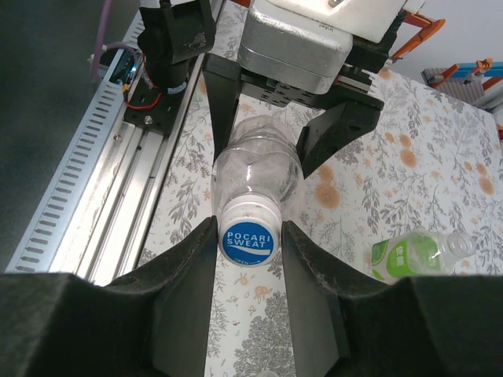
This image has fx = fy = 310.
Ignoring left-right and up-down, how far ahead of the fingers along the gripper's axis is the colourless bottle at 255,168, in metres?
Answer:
0.041 metres.
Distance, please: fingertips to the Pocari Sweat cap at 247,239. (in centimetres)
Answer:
0.7 centimetres.
